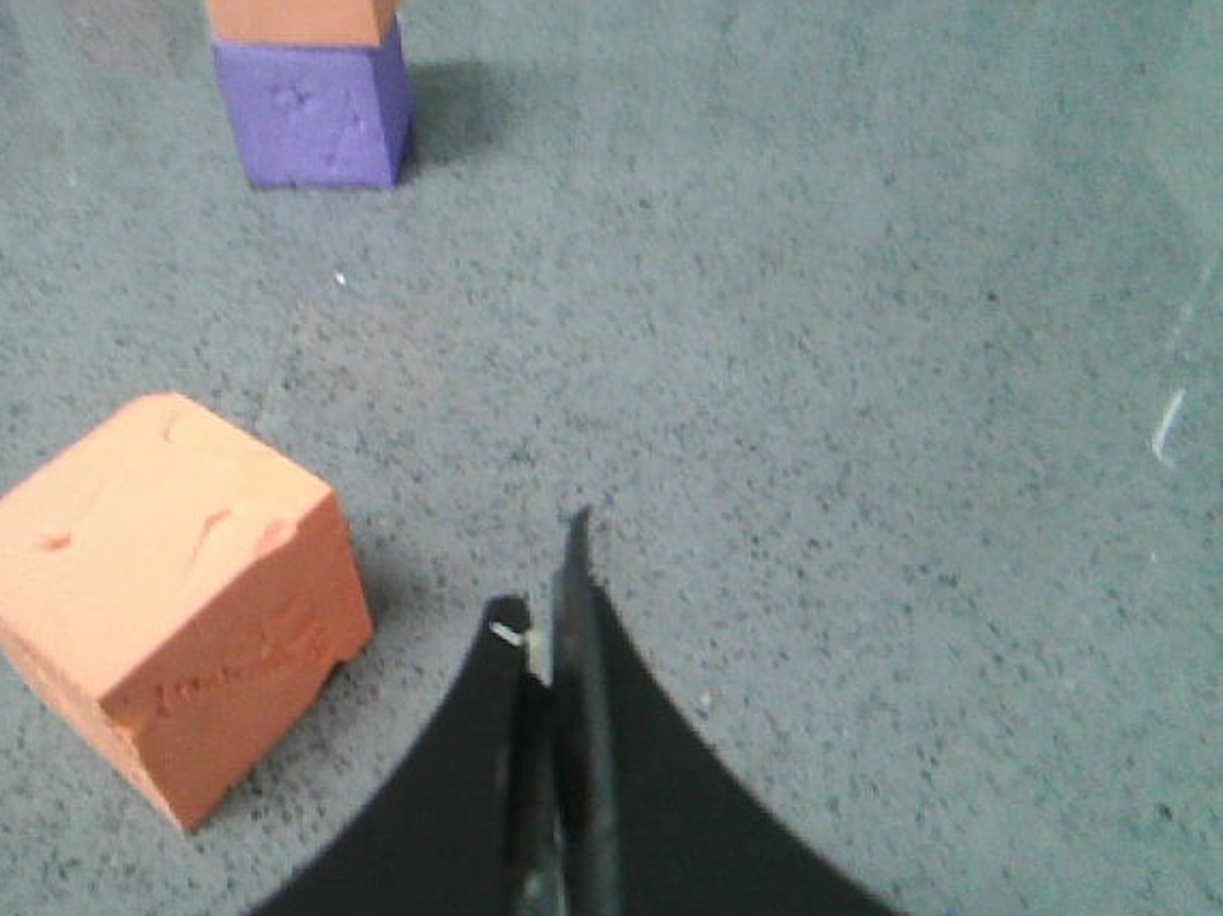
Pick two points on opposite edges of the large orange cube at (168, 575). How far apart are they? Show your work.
Physical size ≈ 8.4 cm
Edge pixels: (52, 459), (304, 711)
Size in the image = sqrt((304 - 52)^2 + (711 - 459)^2) = 356 px
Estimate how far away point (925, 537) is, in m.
0.289
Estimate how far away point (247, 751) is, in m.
0.247
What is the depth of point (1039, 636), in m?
0.266
